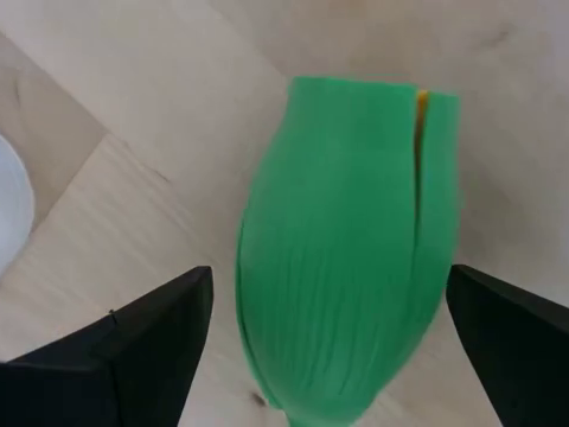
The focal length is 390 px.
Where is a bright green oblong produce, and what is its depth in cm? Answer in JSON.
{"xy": [346, 239], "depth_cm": 8.0}
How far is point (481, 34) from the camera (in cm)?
9.8
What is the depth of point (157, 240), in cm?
12.1
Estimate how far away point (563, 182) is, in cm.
10.4
